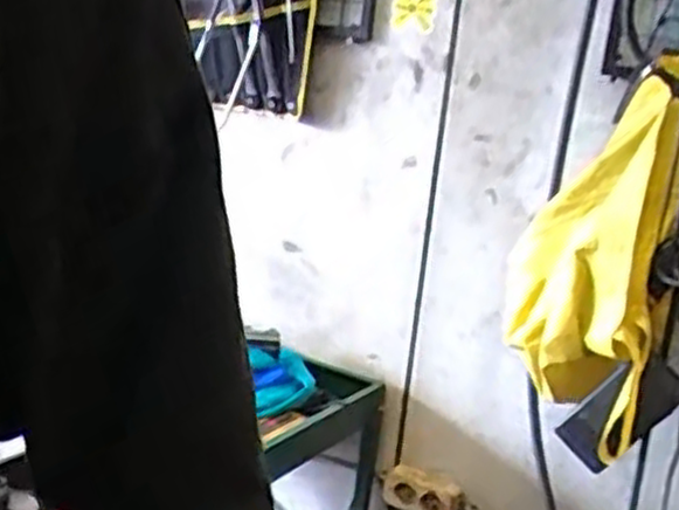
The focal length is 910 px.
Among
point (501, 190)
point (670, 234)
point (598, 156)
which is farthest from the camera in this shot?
point (501, 190)

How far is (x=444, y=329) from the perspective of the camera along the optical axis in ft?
4.562

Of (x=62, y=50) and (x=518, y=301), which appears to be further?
(x=518, y=301)

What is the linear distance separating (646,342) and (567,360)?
3.63 inches

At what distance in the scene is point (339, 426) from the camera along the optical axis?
4.852 feet

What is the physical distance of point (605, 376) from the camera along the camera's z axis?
3.430ft

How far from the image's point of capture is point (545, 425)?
4.126 ft

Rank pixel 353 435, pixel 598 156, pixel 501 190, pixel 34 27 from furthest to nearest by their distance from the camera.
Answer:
pixel 353 435
pixel 501 190
pixel 598 156
pixel 34 27

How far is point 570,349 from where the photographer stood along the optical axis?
1084 mm

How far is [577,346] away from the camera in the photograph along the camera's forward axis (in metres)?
1.080

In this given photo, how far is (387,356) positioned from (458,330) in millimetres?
143

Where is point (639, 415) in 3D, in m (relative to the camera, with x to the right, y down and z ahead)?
(0.358, 0.192, 1.099)

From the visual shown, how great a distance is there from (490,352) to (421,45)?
0.483 metres

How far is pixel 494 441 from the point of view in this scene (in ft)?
4.359

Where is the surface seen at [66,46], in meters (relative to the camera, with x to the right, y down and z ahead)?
(-0.077, -0.059, 0.252)

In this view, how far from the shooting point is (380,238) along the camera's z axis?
1435 millimetres

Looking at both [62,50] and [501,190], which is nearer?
[62,50]

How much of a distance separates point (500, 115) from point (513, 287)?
0.892 ft

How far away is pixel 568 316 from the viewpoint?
1091 millimetres

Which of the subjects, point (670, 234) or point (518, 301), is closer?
point (670, 234)

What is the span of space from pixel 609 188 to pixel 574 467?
37.1cm

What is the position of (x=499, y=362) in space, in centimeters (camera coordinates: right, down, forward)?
(22.7, 15.2, 130.0)

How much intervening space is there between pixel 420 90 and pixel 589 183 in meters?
0.333
